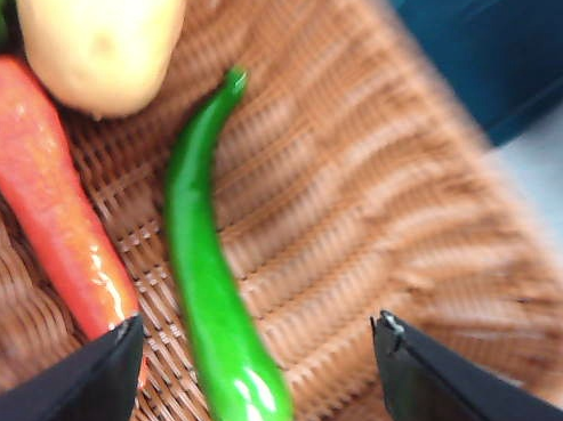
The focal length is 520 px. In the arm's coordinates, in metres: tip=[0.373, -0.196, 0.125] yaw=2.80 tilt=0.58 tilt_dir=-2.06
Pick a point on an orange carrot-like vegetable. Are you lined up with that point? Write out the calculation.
Orange carrot-like vegetable: pixel (34, 179)
Spot straight below the gripper: (245, 332)
Gap right in the picture ≈ -0.080 m
Gap up in the picture ≈ 0.058 m
Picture right, in the arm's axes = (cos(yaw), sin(yaw)) = (cos(2.80), sin(2.80)) = (-0.942, 0.335)
Picture up, in the arm's axes = (-sin(yaw), cos(yaw)) = (-0.335, -0.942)
Move = gap right × picture right + gap up × picture up = -0.080 × (-0.942, 0.335) + 0.058 × (-0.335, -0.942) = (0.056, -0.081) m
Target = tip + move = (0.373, -0.196) + (0.056, -0.081) = (0.429, -0.277) m
Distance to move = √(0.056² + (-0.081)²) = 0.098 m
Lined up (within 0.02 m)? 0.098 ≥ 0.02, so no
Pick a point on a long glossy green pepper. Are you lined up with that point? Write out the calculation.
Long glossy green pepper: pixel (218, 292)
Spot straight below the gripper: (245, 332)
Gap right in the picture ≈ -0.011 m
Gap up in the picture ≈ 0.015 m
Picture right, in the arm's axes = (cos(yaw), sin(yaw)) = (cos(2.80), sin(2.80)) = (-0.942, 0.335)
Picture up, in the arm's axes = (-sin(yaw), cos(yaw)) = (-0.335, -0.942)
Move = gap right × picture right + gap up × picture up = -0.011 × (-0.942, 0.335) + 0.015 × (-0.335, -0.942) = (0.005, -0.018) m
Target = tip + move = (0.373, -0.196) + (0.005, -0.018) = (0.378, -0.214) m
Distance to move = √(0.005² + (-0.018)²) = 0.019 m
Lined up (within 0.02 m)? 0.019 < 0.02, so yes
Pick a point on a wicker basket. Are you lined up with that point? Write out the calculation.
Wicker basket: pixel (400, 237)
Spot straight below the gripper: (245, 332)
Gap right in the picture ≈ 0.076 m
Gap up in the picture ≈ 0.044 m
Picture right, in the arm's axes = (cos(yaw), sin(yaw)) = (cos(2.80), sin(2.80)) = (-0.942, 0.335)
Picture up, in the arm's axes = (-sin(yaw), cos(yaw)) = (-0.335, -0.942)
Move = gap right × picture right + gap up × picture up = 0.076 × (-0.942, 0.335) + 0.044 × (-0.335, -0.942) = (-0.086, -0.016) m
Target = tip + move = (0.373, -0.196) + (-0.086, -0.016) = (0.287, -0.212) m
Distance to move = √((-0.086)² + (-0.016)²) = 0.087 m
Lined up (within 0.02 m)? 0.087 ≥ 0.02, so no
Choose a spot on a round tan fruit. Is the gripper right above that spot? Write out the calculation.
Round tan fruit: pixel (104, 25)
Spot straight below the gripper: (245, 332)
Gap right in the picture ≈ -0.052 m
Gap up in the picture ≈ 0.111 m
Picture right, in the arm's axes = (cos(yaw), sin(yaw)) = (cos(2.80), sin(2.80)) = (-0.942, 0.335)
Picture up, in the arm's axes = (-sin(yaw), cos(yaw)) = (-0.335, -0.942)
Move = gap right × picture right + gap up × picture up = -0.052 × (-0.942, 0.335) + 0.111 × (-0.335, -0.942) = (0.012, -0.122) m
Target = tip + move = (0.373, -0.196) + (0.012, -0.122) = (0.385, -0.318) m
Distance to move = √(0.012² + (-0.122)²) = 0.123 m
Lined up (within 0.02 m)? 0.123 ≥ 0.02, so no
